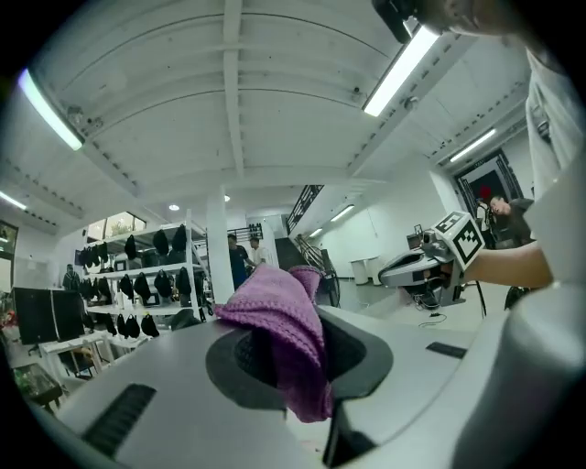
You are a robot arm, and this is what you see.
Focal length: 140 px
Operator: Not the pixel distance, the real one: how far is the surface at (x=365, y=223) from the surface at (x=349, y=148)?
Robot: 2.42 metres.
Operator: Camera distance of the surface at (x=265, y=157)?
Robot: 1.99 metres.
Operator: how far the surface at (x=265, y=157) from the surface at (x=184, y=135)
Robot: 1.18 metres.
